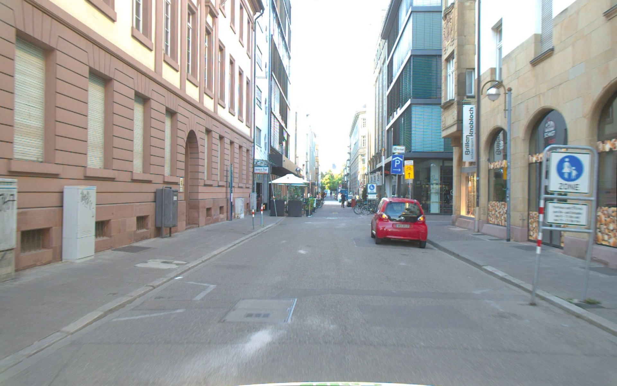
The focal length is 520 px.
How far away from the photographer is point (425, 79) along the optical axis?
3653 cm

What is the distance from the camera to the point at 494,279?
10.4 metres

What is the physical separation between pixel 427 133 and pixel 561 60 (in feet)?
76.3

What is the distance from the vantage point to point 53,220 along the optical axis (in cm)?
1011

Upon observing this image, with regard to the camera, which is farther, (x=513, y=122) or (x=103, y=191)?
(x=513, y=122)

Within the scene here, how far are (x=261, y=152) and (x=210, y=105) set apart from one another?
16972 mm

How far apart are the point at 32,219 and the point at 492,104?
1541 centimetres

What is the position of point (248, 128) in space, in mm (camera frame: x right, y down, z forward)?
(-4291, -3812, 34038)

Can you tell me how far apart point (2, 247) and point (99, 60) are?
219 inches

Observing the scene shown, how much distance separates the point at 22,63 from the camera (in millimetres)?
9553

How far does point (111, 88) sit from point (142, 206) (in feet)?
11.3

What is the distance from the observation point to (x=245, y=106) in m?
32.9

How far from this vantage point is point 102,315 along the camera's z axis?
668 cm

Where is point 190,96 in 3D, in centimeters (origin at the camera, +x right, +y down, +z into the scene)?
(-476, -342, 1998)

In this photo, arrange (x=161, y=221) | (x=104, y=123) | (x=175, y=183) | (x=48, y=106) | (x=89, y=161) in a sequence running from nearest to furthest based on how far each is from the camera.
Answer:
(x=48, y=106)
(x=89, y=161)
(x=104, y=123)
(x=161, y=221)
(x=175, y=183)

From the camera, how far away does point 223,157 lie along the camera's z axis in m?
26.4

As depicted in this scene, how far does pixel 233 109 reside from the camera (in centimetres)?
2903

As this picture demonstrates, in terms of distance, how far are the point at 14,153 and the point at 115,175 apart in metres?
3.95

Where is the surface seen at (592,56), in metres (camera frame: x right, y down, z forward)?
(6.28, -2.86, 11.67)

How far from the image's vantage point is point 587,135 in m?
11.9

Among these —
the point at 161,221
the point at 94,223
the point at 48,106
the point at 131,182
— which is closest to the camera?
the point at 48,106

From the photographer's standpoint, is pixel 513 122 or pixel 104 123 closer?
pixel 104 123

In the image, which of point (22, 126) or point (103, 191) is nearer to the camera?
point (22, 126)
